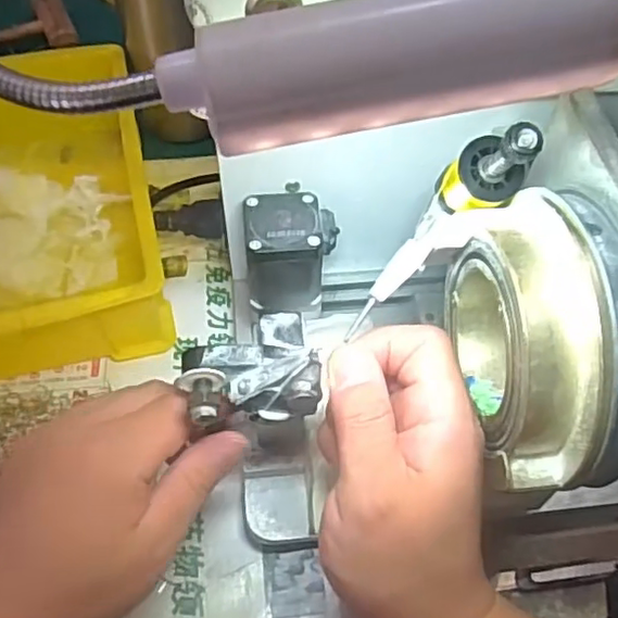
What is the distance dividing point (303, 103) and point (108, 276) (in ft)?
1.154

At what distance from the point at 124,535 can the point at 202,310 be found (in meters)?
0.207

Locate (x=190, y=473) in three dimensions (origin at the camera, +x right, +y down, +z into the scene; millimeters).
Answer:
(-52, 72, 289)

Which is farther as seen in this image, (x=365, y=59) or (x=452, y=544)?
(x=452, y=544)

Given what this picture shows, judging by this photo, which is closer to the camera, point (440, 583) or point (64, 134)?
point (440, 583)

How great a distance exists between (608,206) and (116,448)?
0.212 meters

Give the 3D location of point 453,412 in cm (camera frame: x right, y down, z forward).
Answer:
(5.5, 3.9, 24.7)

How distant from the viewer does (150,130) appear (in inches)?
21.43

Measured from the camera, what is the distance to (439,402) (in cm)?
25.0

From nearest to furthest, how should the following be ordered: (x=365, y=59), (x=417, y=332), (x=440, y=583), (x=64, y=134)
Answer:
(x=365, y=59) < (x=440, y=583) < (x=417, y=332) < (x=64, y=134)

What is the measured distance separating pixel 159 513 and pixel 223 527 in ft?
0.326

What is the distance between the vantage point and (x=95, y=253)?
0.448m

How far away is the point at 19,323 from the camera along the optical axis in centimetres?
35.9

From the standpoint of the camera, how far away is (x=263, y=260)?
350 mm

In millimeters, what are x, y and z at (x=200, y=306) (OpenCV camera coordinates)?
(-74, -1, 452)

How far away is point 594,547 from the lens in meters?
0.371

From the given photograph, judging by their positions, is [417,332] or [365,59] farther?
[417,332]

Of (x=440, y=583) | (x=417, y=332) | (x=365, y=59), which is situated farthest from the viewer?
(x=417, y=332)

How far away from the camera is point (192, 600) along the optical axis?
34.9 cm

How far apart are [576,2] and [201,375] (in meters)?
0.207

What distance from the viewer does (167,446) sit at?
0.282 meters

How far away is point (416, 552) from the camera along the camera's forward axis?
9.17 inches

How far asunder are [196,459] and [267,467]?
0.082 m
